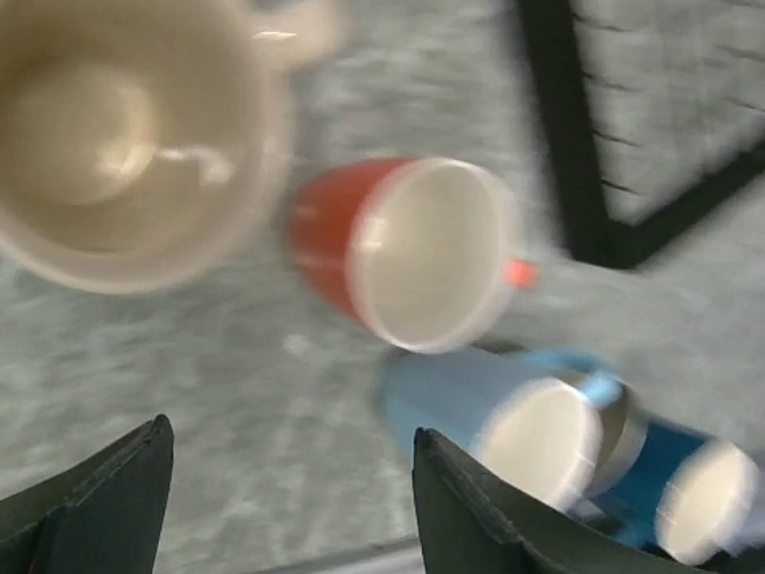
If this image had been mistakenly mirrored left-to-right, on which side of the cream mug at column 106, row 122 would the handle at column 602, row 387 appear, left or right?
left
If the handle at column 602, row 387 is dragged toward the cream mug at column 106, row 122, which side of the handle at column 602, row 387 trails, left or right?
right
